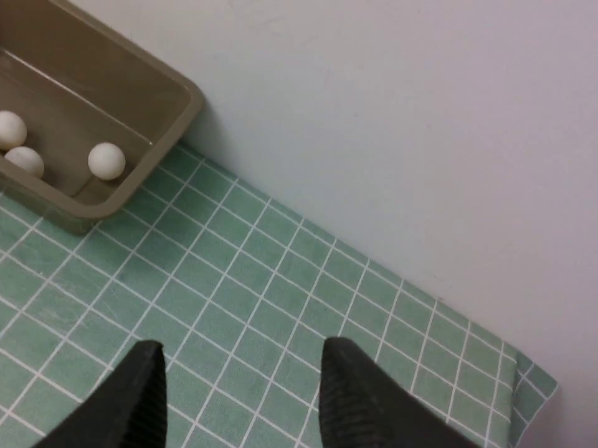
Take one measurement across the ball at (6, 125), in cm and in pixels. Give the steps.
Actual size ≈ 4.1 cm
Edges: (6, 111), (6, 149)
Size in pixels = 149 - 111 = 38 px
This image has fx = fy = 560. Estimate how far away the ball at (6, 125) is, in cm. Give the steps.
Distance = focal length · actual size / size in pixels = 560 · 4.1 / 38 = 60.4 cm
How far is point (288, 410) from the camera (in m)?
0.562
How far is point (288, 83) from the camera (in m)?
0.584
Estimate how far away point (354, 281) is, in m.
0.683
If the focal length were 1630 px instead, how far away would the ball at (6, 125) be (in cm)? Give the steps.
Distance = focal length · actual size / size in pixels = 1630 · 4.1 / 38 = 175.9 cm
